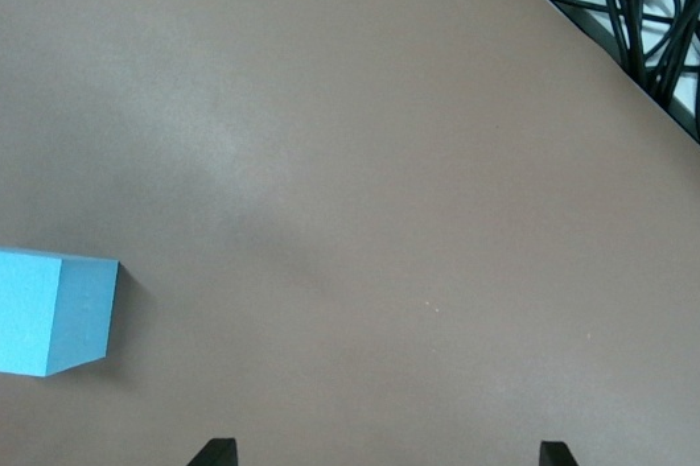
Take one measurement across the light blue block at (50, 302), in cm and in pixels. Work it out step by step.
Actual span ≈ 6.1 cm
Edge pixels: (42, 375), (56, 253)
Span in pixels = sqrt((56 - 42)^2 + (375 - 253)^2) = 123 px
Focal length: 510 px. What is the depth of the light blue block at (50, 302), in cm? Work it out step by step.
Distance from the camera = focal length * actual span / span in pixels = 510 * 6.1 / 123 = 25.3 cm
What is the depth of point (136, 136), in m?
0.31
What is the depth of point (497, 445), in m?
0.34
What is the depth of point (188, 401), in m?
0.32
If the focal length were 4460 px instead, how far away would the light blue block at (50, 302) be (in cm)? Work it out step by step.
Distance from the camera = focal length * actual span / span in pixels = 4460 * 6.1 / 123 = 221.2 cm
